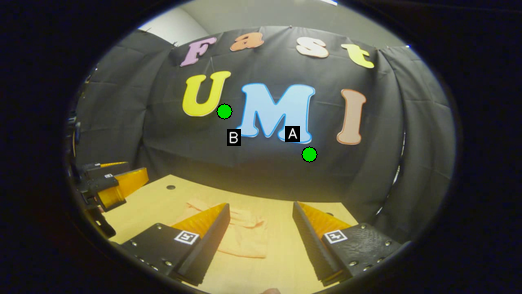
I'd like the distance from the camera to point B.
603 mm
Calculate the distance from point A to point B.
466 mm
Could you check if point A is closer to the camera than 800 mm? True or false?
True
